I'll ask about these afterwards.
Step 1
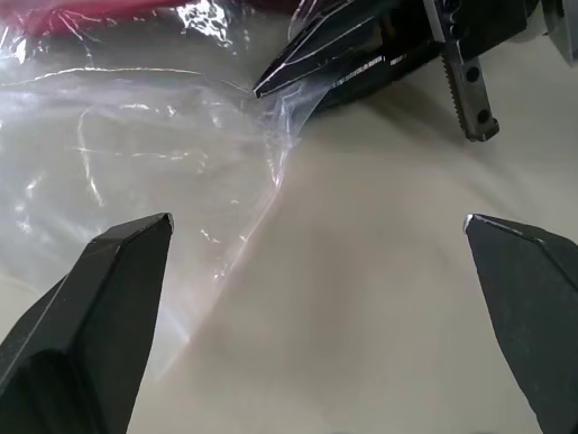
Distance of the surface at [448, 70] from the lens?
160 millimetres
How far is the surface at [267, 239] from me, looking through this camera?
143 millimetres
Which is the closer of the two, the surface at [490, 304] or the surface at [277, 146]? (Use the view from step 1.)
the surface at [490, 304]
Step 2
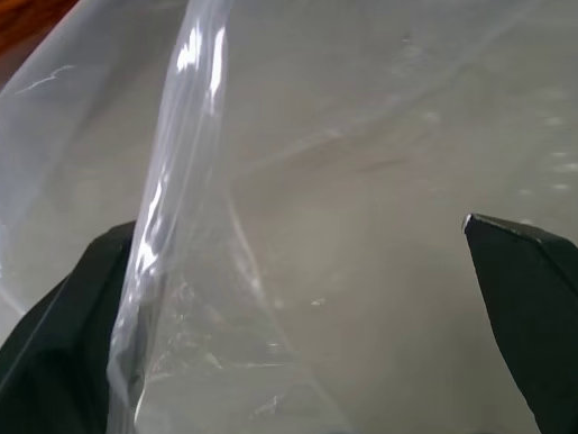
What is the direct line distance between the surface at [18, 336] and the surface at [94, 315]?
11 millimetres
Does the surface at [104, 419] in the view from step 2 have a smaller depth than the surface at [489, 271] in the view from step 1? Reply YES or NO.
YES
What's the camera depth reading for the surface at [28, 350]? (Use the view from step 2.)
60 millimetres
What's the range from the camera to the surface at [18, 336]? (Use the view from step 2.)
62 millimetres
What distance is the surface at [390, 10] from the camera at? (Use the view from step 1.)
156 millimetres
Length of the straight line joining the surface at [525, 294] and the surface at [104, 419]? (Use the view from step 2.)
75 millimetres
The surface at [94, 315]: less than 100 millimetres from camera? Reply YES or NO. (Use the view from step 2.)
YES
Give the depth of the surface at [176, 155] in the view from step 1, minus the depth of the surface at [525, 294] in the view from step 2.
67 millimetres
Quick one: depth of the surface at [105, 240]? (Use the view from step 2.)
78 millimetres
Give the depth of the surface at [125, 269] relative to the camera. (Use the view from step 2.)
76 millimetres
